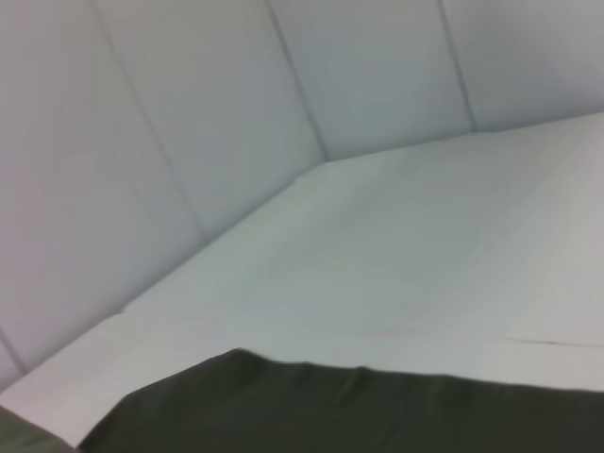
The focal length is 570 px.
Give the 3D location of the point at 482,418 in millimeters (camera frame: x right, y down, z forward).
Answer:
(127, 138, 417)

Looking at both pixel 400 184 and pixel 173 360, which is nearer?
pixel 173 360

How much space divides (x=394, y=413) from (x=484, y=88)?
740 mm

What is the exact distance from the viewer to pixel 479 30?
3.225ft

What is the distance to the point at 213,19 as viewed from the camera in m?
1.139

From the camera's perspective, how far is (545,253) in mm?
600

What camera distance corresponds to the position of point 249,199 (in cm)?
121.0

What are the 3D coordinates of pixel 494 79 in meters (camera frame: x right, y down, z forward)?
(0.329, -0.261, 1.011)

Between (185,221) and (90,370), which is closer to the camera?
(90,370)

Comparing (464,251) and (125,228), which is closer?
(464,251)

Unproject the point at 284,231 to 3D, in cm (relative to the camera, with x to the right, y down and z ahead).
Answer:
(-4.1, 0.6, 100.8)

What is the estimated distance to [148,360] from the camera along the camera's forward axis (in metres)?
0.747

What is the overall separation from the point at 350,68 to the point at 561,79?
1.360 ft

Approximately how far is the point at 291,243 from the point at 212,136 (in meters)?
0.332

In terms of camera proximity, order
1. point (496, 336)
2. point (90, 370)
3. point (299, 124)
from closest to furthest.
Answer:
point (496, 336) → point (90, 370) → point (299, 124)

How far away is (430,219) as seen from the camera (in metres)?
0.803

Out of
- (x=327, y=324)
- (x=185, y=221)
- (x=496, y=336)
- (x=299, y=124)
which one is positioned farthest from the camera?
(x=299, y=124)

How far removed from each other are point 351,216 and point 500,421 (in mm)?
559

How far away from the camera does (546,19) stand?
91.0 centimetres

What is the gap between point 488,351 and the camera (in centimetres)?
49.2

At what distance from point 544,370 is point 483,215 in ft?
1.078

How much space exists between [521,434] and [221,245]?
763 millimetres

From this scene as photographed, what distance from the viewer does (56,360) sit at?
2.870 ft
